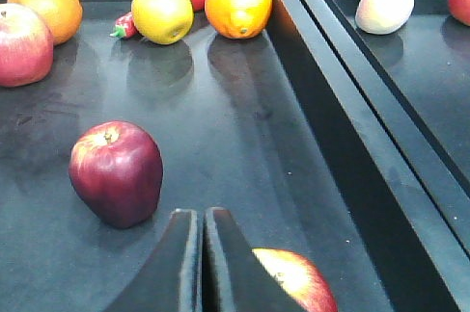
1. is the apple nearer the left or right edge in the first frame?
left
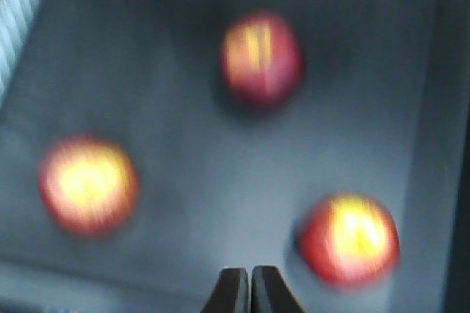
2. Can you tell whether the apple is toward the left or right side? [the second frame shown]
right
